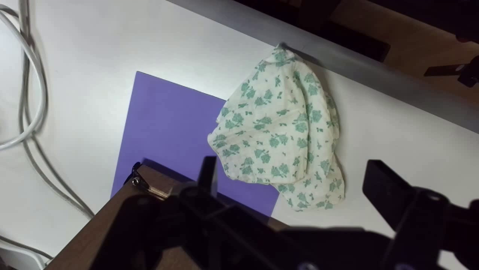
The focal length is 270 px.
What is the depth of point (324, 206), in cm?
39.6
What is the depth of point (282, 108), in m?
0.339
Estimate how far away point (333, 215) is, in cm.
41.4
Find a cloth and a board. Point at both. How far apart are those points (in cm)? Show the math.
Cloth: at (269, 131), depth ≈ 36.7 cm
Board: at (93, 232), depth ≈ 34.0 cm
Offset across the image ≈ 25.4 cm
Depth offset = 36.7 - 34.0 = 2.7 cm
Distance = √(offset across the image² + depth offset²) = √(25.4² + 2.7²) = 25.5 cm
